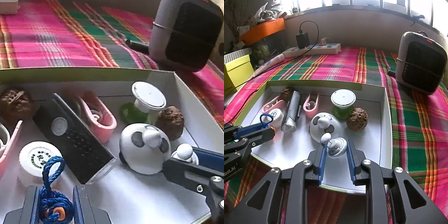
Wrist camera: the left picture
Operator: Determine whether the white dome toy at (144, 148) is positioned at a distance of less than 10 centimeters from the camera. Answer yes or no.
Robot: No.
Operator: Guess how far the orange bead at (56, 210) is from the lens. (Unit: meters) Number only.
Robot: 0.101
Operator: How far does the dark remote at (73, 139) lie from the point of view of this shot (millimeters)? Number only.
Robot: 139
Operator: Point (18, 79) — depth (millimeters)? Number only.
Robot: 158
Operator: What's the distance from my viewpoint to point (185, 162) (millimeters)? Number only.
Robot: 153
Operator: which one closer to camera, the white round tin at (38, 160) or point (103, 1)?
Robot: white round tin at (38, 160)
